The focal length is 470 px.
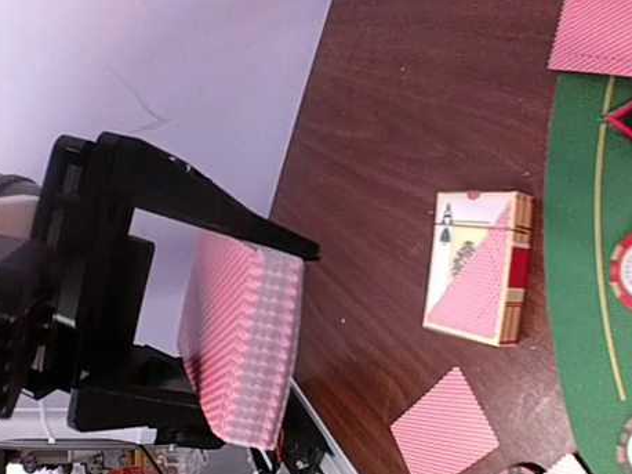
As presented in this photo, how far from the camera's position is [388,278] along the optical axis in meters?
0.376

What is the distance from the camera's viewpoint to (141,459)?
2.502 feet

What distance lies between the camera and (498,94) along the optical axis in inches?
11.52

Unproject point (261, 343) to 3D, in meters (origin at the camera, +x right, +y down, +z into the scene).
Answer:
(-0.016, 0.031, 0.135)

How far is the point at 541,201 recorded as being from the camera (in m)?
0.259

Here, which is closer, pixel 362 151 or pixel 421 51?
pixel 421 51

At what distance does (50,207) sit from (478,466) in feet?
0.935

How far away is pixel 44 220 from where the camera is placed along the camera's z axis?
0.480 ft

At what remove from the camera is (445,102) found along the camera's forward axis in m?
0.338

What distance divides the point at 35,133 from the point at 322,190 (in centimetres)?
34.6

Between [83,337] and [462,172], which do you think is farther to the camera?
[462,172]

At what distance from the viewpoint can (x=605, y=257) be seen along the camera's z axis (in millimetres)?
217

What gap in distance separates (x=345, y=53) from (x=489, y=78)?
0.203 metres

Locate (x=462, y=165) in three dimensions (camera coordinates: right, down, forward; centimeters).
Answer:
(10.4, -5.1, 31.8)

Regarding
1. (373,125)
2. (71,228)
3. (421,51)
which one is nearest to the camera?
(71,228)

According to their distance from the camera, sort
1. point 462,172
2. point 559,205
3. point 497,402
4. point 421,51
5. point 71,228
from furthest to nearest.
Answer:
1. point 421,51
2. point 462,172
3. point 497,402
4. point 559,205
5. point 71,228

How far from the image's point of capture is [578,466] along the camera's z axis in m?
0.205

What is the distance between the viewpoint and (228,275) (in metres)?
0.157

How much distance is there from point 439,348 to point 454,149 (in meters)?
0.143

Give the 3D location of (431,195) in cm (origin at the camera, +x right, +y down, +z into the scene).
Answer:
(8.6, -3.1, 34.3)

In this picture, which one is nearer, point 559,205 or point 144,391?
point 144,391

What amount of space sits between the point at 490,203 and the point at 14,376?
0.257 m

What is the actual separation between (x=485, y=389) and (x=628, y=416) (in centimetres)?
10.2
